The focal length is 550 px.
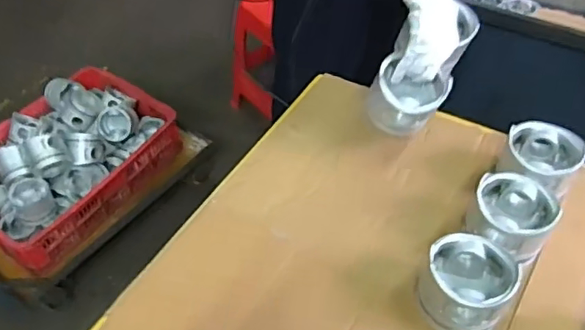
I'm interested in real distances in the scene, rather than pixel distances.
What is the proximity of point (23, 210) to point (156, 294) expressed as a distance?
904 millimetres

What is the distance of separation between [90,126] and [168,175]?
0.27 m

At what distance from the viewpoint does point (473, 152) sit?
87.7cm

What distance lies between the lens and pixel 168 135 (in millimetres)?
1649

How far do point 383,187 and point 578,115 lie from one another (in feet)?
2.14

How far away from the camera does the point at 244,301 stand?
69.9 centimetres

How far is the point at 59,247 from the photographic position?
1.45m

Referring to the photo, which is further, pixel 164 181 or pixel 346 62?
pixel 164 181

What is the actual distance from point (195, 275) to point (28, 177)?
0.93 meters

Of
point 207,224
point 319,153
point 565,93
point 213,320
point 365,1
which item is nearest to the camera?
point 213,320

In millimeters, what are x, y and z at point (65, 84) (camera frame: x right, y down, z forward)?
(-703, -250, 1681)

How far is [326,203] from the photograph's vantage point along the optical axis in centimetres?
81.9

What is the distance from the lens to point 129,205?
5.291ft

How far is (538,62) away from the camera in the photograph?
127.1 centimetres

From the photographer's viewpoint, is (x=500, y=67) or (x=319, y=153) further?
(x=500, y=67)

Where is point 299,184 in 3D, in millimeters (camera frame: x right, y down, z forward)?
(11, 30, 840)

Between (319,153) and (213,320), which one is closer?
(213,320)

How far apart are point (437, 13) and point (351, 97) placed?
0.764ft

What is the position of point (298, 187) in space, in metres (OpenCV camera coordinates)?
(0.009, 0.034, 0.837)

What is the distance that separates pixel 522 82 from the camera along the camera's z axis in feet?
4.26

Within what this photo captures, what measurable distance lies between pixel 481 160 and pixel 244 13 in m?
1.18

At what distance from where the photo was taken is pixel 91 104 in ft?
5.34

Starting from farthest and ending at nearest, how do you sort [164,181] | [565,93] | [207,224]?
[164,181]
[565,93]
[207,224]
